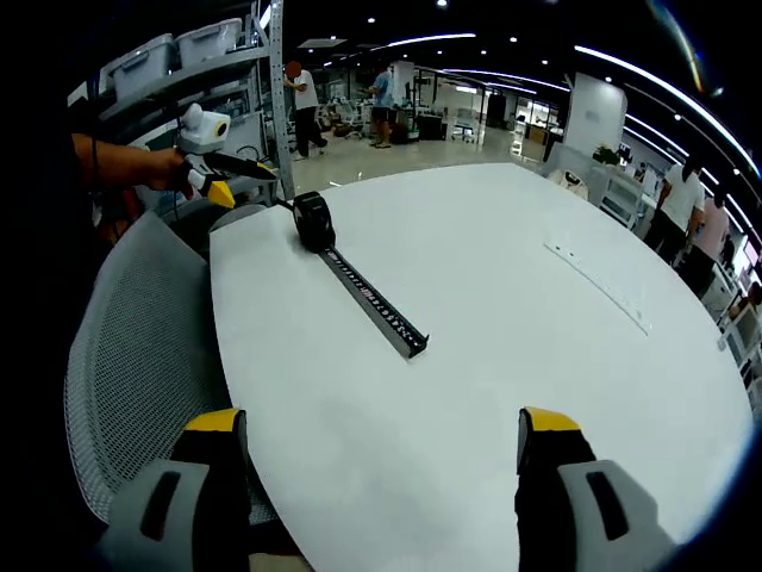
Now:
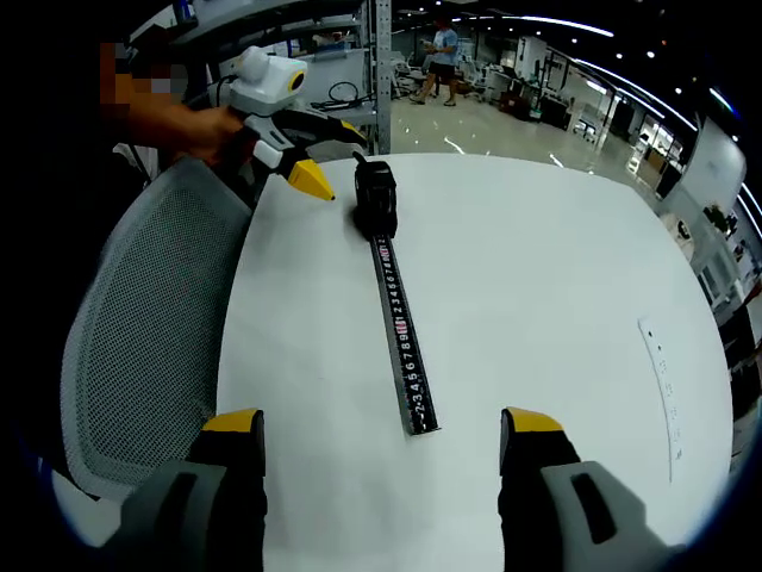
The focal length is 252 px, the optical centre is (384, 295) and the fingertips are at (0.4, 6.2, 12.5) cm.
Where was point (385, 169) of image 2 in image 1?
[315, 196]
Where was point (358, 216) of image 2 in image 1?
[303, 235]
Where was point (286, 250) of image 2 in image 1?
[251, 275]
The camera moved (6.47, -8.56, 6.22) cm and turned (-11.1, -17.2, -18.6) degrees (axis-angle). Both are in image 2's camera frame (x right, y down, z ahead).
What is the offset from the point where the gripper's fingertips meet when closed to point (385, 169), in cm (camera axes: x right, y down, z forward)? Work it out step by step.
In image 1: (315, 196)
Lens distortion: small
Without the rotation = (315, 196) rotated by (11.1, 17.2, 18.6) degrees = (434, 131)
Parallax in x = 434 - 385 = 49 px
Pixels from centre = 434 - 384 = 50 px
Depth = (focal length * move right - pixels from centre * move ahead) / parallax = (252 * 6.47 - 50 * 6.22) / 49 = (1630.44 - 311) / 49 = 1319.44 / 49 = 26.9 cm
Right of the camera ≈ 0.1 cm
Down from the camera ≈ -14.7 cm
From the fingertips = (right, down, depth) - fingertips = (0.1, -14.7, 26.9) - (0.4, 6.2, 12.5) = (-0.3, -20.9, 14.4) cm
Between the fingers? no
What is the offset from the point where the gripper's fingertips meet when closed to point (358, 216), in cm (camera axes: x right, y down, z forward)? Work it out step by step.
In image 1: (303, 235)
Lens distortion: too large to triangulate
Depth ≈ 31.5 cm
Right of the camera ≈ -3.3 cm
Down from the camera ≈ -10.2 cm
From the fingertips = (right, down, depth) - fingertips = (-3.3, -10.2, 31.5) - (0.4, 6.2, 12.5) = (-3.7, -16.4, 19.0) cm
Between the fingers? no
